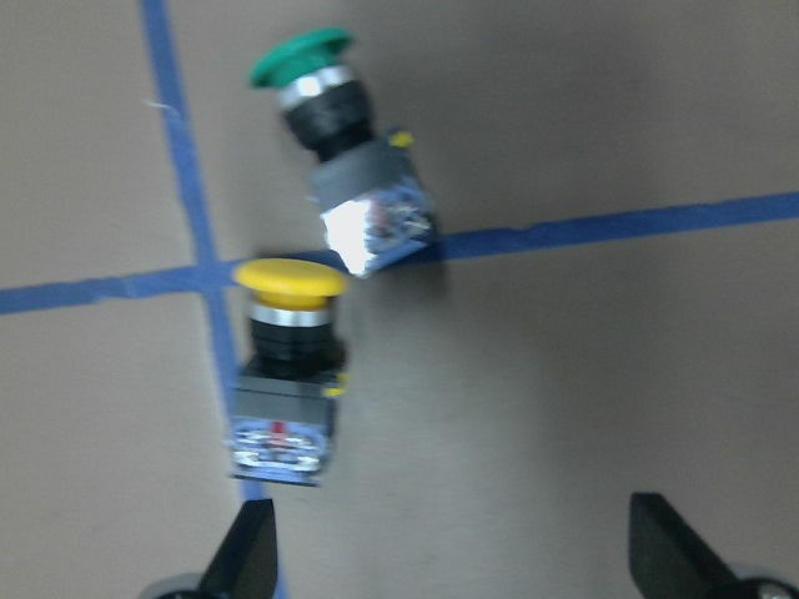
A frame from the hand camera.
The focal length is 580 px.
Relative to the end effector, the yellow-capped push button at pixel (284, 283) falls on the left.
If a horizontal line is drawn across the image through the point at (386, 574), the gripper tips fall above it.
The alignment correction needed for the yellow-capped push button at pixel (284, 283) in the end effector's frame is 0.056 m left and 0.058 m up.
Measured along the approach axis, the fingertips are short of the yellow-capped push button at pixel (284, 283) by 0.056 m.
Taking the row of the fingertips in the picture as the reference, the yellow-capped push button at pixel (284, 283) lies above it.
